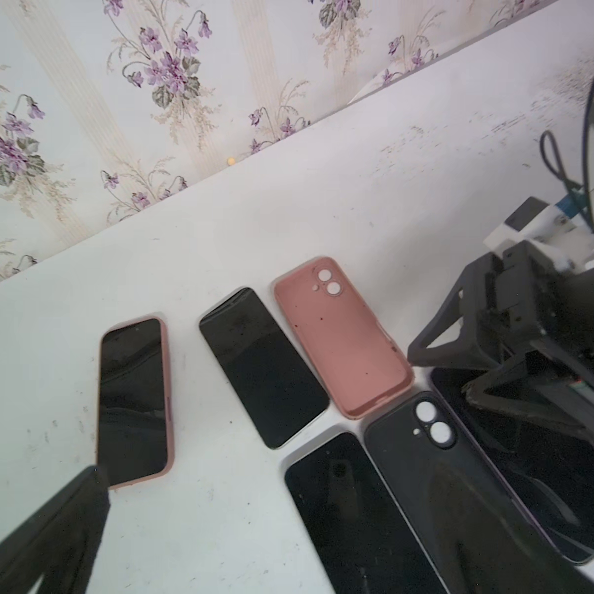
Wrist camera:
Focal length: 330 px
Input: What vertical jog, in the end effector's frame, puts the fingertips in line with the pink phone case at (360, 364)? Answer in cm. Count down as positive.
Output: 11.0
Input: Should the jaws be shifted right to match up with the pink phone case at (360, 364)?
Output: Yes.
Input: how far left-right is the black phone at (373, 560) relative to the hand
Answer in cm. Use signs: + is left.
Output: -7.5
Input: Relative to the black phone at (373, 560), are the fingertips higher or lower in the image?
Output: Higher.
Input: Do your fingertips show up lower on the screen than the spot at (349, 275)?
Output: Yes.
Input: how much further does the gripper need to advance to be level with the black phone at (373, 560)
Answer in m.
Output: 0.072
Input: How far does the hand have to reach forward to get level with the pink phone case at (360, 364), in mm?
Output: 190
